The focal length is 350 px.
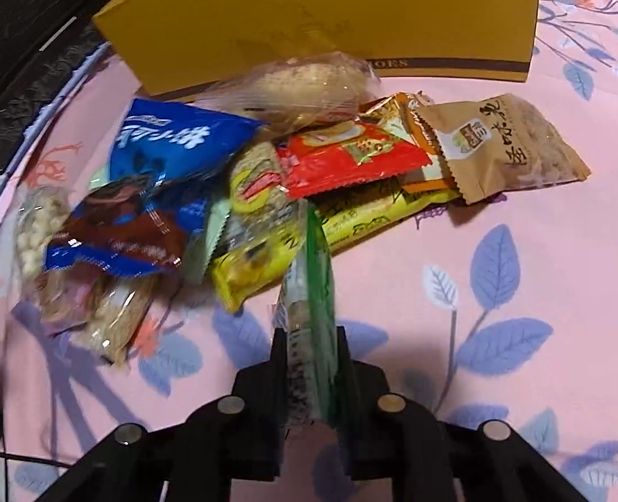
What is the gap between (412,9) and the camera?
0.548ft

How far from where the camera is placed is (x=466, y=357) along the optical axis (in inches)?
5.33

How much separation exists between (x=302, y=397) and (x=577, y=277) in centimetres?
14.5

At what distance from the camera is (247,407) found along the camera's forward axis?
0.074 metres

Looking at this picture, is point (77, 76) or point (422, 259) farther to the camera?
point (77, 76)

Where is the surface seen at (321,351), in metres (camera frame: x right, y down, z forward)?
(0.003, 0.028, 0.093)

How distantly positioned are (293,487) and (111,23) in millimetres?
334

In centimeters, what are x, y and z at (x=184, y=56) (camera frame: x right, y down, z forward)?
(-10.0, -15.5, 23.1)

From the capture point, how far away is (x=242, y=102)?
16.5cm

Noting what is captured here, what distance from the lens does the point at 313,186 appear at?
0.440 feet

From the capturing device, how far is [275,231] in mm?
155

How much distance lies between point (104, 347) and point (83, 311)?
0.025 m

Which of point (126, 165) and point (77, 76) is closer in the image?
point (126, 165)

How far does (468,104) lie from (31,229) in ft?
0.985

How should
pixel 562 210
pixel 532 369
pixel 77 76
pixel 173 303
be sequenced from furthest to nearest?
pixel 77 76 → pixel 173 303 → pixel 562 210 → pixel 532 369

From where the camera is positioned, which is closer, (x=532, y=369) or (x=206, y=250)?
(x=532, y=369)

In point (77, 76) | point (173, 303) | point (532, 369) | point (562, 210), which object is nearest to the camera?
point (532, 369)

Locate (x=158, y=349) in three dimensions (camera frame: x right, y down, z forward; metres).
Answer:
(-0.088, 0.057, 0.181)

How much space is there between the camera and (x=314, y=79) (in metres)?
0.155

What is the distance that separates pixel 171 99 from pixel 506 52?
28.3cm

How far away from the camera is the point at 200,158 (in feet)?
0.474

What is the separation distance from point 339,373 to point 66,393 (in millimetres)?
217

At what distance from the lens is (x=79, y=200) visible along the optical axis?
275mm
